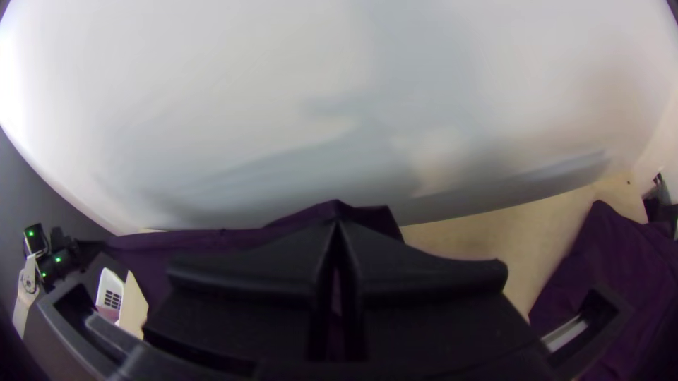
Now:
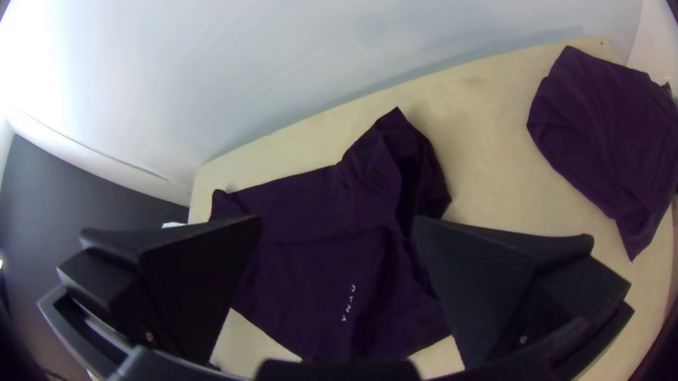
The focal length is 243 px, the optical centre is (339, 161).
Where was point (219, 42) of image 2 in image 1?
[154, 127]
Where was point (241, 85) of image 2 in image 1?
[180, 179]
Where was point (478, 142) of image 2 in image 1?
hidden
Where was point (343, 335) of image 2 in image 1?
out of view
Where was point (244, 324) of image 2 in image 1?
out of view
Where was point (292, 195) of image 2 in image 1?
hidden
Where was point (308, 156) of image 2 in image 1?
hidden
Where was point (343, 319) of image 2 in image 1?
out of view
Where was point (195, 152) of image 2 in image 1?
[138, 216]
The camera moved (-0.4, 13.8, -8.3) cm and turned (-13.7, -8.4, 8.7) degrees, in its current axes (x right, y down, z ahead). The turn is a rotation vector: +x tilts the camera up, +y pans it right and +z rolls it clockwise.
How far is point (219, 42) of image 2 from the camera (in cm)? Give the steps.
Same point in image 1: (154, 127)
Lens distortion: too large to triangulate
Depth by eye ≈ 35.3 cm
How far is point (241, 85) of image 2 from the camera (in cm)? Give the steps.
Same point in image 1: (180, 179)
Lens distortion: too large to triangulate
Depth by eye ≈ 45.9 cm
